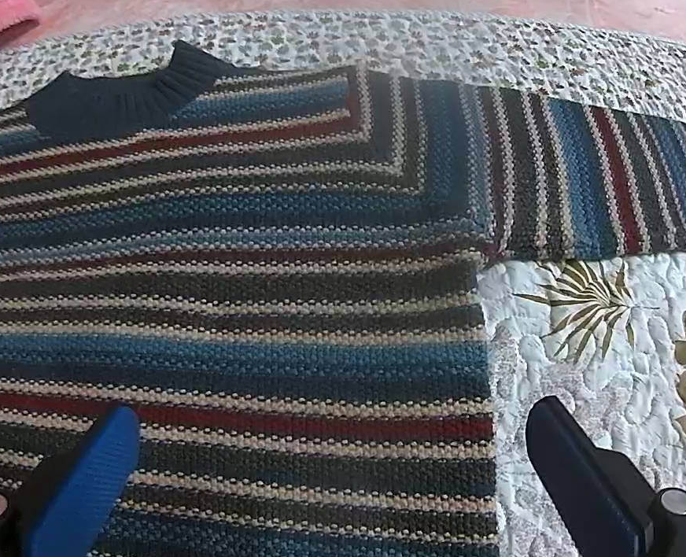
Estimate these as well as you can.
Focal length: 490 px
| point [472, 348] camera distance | 26.2 centimetres |
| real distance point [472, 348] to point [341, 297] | 8.1 centimetres |
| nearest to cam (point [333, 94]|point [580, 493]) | point [580, 493] |
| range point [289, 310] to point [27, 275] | 18.7 centimetres |
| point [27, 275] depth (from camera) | 28.1 centimetres |
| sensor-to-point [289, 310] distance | 27.8 centimetres |
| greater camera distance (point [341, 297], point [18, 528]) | point [341, 297] |
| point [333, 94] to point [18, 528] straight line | 35.9 centimetres |
